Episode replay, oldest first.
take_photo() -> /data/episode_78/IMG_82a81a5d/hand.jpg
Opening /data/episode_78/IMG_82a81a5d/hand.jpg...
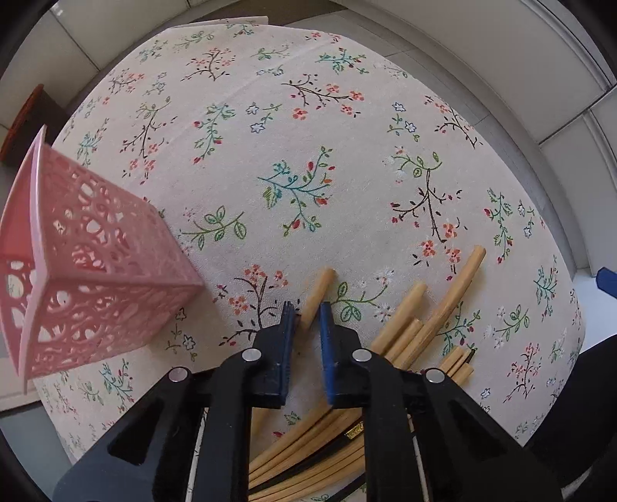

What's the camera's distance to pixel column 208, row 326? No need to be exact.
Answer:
128 millimetres
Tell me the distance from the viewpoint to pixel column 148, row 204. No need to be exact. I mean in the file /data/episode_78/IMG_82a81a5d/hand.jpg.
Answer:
124 millimetres
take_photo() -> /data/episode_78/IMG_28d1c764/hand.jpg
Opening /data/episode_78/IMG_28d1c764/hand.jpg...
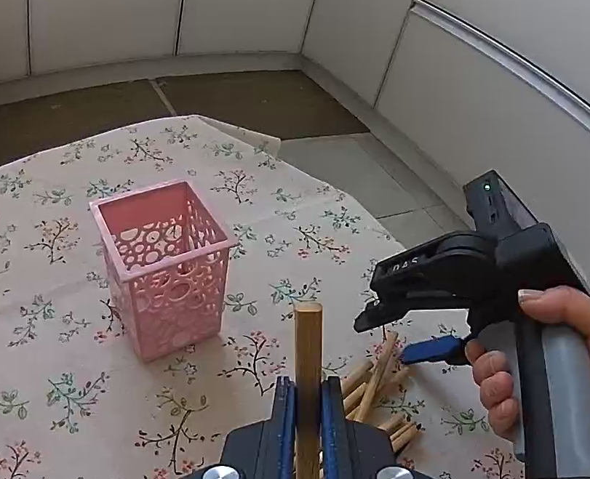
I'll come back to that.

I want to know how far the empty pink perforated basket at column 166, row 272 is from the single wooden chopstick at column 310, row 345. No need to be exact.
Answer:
156 millimetres
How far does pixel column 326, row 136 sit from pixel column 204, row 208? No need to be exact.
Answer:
900 millimetres
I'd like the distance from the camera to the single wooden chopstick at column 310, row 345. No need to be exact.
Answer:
119 millimetres
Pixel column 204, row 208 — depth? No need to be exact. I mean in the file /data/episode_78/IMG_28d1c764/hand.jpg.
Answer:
298 millimetres
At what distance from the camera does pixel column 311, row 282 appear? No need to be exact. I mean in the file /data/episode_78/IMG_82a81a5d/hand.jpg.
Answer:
131 millimetres
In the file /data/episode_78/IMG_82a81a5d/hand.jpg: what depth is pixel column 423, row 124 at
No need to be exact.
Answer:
143 millimetres
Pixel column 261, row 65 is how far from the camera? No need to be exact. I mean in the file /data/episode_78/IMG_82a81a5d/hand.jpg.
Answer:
153 millimetres
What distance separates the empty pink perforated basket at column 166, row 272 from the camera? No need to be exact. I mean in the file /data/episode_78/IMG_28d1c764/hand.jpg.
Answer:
254 millimetres
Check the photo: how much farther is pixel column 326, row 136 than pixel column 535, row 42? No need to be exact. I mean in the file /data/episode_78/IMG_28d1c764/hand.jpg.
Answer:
455 millimetres
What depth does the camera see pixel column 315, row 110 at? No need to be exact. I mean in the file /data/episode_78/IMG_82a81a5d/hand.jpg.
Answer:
144 millimetres
